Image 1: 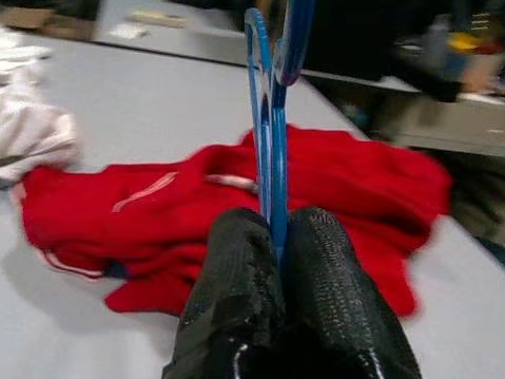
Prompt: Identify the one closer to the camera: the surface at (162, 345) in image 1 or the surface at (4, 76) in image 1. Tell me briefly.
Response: That's the surface at (162, 345) in image 1.

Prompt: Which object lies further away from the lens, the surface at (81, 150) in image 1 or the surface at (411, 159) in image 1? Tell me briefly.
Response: The surface at (411, 159) in image 1, I'd say.

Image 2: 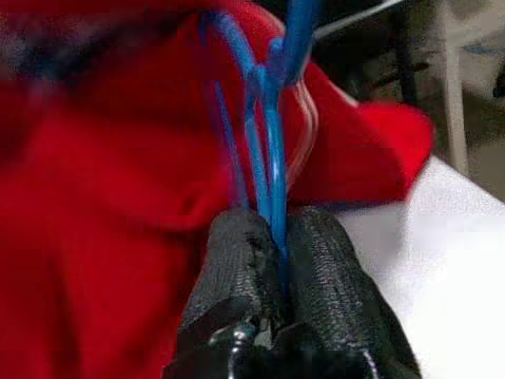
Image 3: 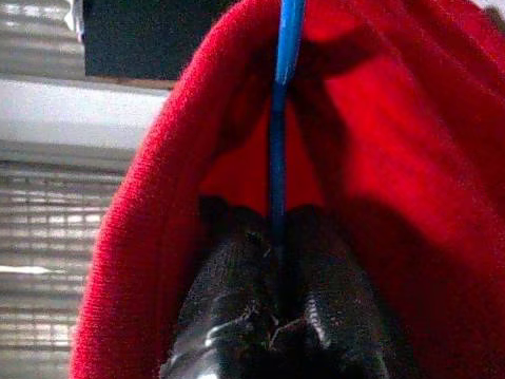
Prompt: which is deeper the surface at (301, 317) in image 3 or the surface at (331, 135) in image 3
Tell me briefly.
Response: The surface at (331, 135) in image 3 is the more distant one.

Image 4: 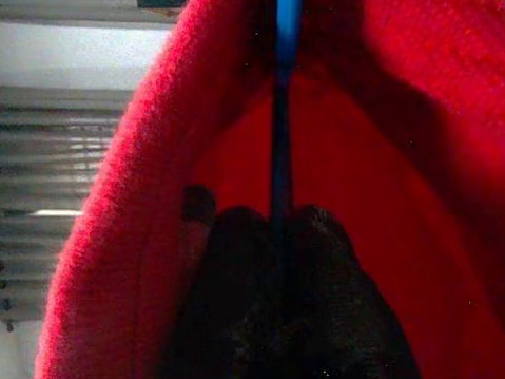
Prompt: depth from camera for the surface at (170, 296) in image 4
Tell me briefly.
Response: Estimated at 2.7 inches.

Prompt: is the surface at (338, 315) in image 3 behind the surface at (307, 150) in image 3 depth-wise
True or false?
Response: False.

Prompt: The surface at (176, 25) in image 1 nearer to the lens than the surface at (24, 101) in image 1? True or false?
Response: False.

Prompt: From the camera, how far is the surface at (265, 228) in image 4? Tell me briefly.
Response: The camera is 3.2 inches from the surface at (265, 228) in image 4.

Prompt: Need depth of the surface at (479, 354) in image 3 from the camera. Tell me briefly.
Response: Close to 3.0 inches.

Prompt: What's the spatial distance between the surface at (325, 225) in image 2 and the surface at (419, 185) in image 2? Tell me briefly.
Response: Looks like 10.2 inches.

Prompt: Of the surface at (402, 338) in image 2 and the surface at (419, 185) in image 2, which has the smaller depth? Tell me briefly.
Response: Pretty sure it's the surface at (402, 338) in image 2.

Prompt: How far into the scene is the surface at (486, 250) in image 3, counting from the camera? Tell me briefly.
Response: Depth: 3.2 inches.

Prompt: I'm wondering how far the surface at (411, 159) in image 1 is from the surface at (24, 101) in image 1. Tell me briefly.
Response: ~16.6 inches

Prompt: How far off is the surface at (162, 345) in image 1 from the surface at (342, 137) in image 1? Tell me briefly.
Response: ~15.0 inches

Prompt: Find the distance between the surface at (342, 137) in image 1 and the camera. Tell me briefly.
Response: I'd say 21.4 inches.

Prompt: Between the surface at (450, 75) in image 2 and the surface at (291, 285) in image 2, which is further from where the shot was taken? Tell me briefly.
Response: The surface at (450, 75) in image 2 is deeper.

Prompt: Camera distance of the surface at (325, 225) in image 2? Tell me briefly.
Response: I'd estimate 3.2 inches.

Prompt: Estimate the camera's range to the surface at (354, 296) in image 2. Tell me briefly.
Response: Close to 2.5 inches.

